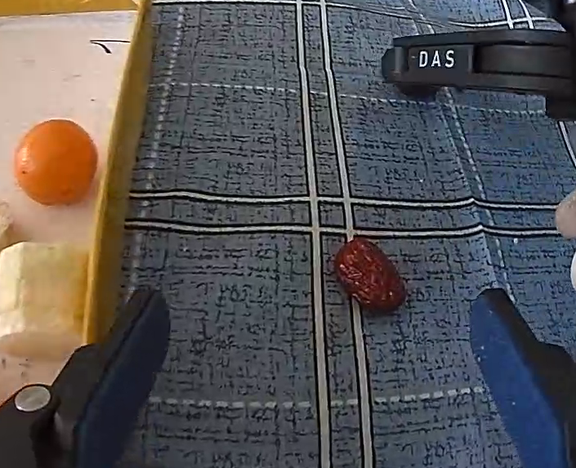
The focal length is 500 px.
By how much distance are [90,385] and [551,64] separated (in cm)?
14.3

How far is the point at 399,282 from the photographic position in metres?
0.184

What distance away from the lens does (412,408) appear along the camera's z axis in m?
0.169

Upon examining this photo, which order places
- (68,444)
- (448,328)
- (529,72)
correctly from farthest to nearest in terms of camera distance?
(448,328)
(529,72)
(68,444)

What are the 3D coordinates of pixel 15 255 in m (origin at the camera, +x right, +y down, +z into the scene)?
(-0.087, 0.009, 0.143)

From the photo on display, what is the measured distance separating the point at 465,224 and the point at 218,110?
0.127m

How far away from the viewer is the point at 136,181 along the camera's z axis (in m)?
0.208

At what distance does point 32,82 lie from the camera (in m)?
0.229

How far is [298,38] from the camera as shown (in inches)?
10.58

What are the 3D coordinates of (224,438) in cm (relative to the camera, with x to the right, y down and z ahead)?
(-2.2, 6.8, 15.7)

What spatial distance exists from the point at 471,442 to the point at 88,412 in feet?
0.453

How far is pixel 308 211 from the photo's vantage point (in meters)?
0.210

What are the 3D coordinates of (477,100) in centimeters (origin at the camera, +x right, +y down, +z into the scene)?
(10.9, -7.4, 26.6)

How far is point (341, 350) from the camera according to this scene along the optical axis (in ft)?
0.586

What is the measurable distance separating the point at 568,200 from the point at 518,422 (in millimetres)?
108

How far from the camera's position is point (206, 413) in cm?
16.1

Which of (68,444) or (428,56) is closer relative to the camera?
(68,444)

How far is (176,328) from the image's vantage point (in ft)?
0.569

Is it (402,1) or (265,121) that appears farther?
(402,1)

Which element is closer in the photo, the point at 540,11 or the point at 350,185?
the point at 350,185

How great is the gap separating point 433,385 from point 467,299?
4.1 centimetres

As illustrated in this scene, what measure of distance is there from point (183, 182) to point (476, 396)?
0.146 meters

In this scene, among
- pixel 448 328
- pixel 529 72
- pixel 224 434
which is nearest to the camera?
pixel 529 72
